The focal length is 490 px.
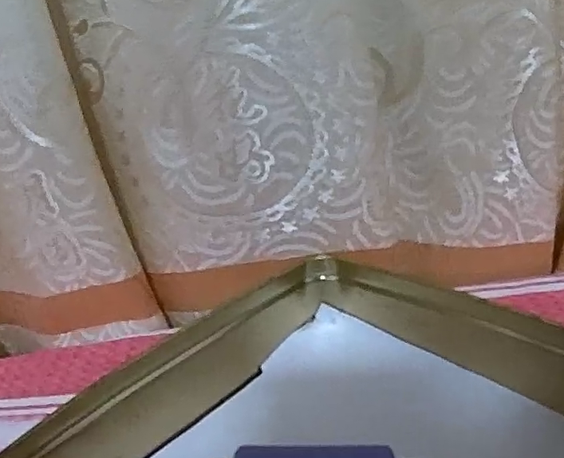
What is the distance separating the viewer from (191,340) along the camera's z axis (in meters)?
0.204

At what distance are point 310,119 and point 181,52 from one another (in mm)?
78

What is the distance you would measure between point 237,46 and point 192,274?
14.1 centimetres

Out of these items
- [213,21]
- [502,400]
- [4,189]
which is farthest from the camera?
[4,189]

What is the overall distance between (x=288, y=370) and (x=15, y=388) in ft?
0.597

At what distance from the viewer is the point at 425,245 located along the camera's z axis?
0.306 m

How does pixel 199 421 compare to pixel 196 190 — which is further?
pixel 196 190

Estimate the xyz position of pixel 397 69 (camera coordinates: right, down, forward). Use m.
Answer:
(0.064, -0.095, 0.270)

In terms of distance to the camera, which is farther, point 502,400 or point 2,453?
point 502,400

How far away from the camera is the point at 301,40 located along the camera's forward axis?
0.786ft

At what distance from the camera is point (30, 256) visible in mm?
282

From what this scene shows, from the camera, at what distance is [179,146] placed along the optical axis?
269mm

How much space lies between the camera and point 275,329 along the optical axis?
240mm

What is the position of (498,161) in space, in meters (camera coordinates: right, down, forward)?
(0.130, -0.047, 0.278)

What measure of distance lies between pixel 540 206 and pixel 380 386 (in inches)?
6.65

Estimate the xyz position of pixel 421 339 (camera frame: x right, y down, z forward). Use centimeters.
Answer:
(6.7, 5.2, 22.3)

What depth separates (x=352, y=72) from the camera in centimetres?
24.8

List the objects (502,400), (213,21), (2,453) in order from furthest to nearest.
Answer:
(213,21) → (502,400) → (2,453)

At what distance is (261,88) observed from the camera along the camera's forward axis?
0.825ft

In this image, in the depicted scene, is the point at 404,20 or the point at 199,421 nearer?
the point at 199,421

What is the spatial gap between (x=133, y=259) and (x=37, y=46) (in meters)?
0.144

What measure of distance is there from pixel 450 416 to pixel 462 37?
20.4cm

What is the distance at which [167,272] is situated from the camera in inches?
11.87
